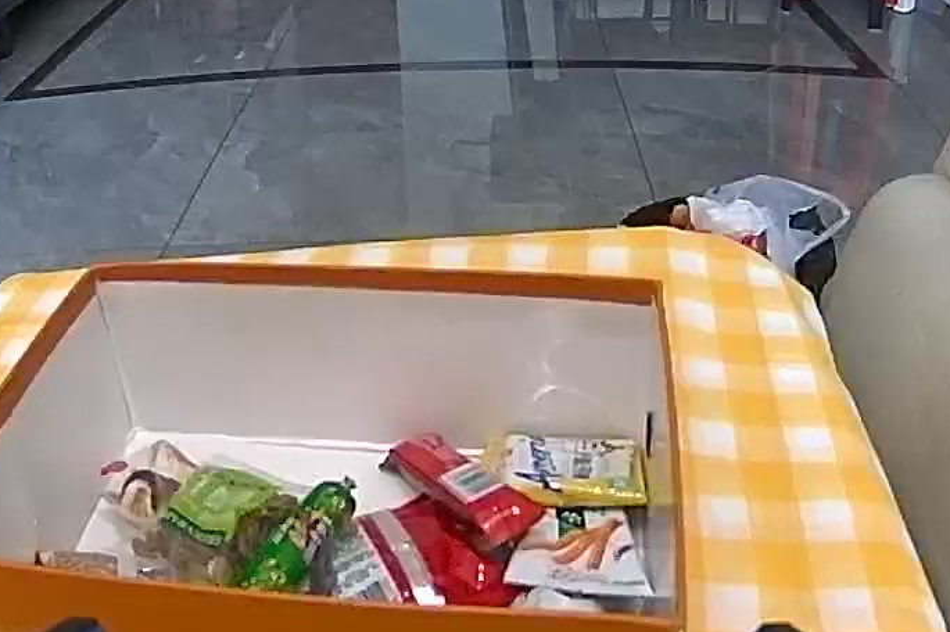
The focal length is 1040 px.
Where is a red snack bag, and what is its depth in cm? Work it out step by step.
Pixel: (387, 556)
Endpoints: (329, 544), (495, 556)
Apparent span = sqrt((495 - 329)**2 + (556 - 544)**2) = 166 px
Actual span ~ 7.7 cm
Depth = focal length * actual span / apparent span = 1040 * 7.7 / 166 = 48.2 cm
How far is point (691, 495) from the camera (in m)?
0.534
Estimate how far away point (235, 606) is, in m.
0.341
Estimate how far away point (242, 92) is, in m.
2.211
